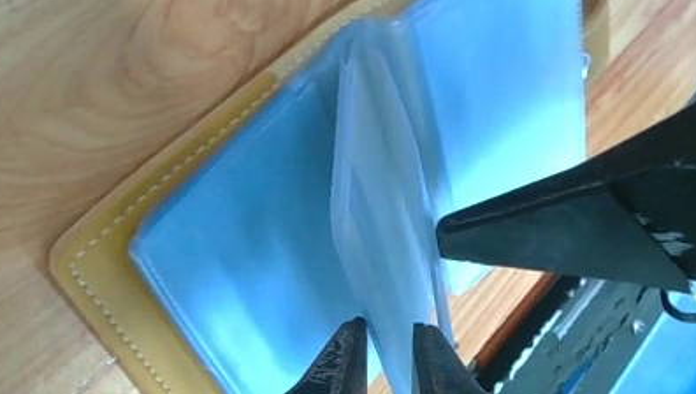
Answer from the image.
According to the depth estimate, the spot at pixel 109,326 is 15.0 centimeters from the camera.
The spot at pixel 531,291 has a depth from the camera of 31.4 centimeters.
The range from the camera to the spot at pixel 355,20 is 17.2 centimeters.
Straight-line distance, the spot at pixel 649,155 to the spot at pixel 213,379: 10.8 centimeters.
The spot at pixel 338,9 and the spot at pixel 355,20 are 0.4 centimeters apart.
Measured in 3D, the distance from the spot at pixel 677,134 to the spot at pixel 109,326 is 12.1 centimeters.
